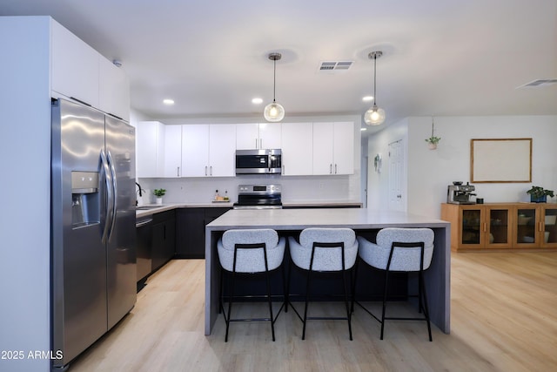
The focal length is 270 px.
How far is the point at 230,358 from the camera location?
6.27ft

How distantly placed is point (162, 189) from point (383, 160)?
488 centimetres

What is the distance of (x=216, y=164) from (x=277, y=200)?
48.5 inches

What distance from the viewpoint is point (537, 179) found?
508cm

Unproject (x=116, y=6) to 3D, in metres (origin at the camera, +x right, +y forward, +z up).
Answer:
(-1.14, 1.91, 1.26)

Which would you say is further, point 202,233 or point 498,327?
point 202,233

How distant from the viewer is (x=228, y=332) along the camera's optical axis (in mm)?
2229

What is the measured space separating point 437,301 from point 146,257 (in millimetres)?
3194

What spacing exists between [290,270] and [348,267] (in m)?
0.69

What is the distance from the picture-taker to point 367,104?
4.32 meters

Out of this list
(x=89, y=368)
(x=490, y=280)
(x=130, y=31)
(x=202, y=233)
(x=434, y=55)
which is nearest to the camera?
(x=89, y=368)

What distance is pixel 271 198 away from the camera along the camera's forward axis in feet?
15.9

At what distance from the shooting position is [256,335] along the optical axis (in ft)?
7.20

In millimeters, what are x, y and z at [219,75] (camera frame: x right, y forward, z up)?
(-673, 3104, 1267)

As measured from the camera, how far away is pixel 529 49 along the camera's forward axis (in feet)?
8.39

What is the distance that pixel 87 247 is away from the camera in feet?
6.12

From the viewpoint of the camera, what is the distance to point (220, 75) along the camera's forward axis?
3104 millimetres

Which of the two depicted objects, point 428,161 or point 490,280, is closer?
point 490,280

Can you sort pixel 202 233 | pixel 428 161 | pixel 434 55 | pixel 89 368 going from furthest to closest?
1. pixel 428 161
2. pixel 202 233
3. pixel 434 55
4. pixel 89 368

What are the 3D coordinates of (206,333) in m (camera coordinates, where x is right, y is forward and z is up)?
(-0.58, 2.19, -1.19)

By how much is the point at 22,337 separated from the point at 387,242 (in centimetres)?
251

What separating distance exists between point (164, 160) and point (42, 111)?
3064 millimetres

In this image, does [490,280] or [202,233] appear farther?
[202,233]
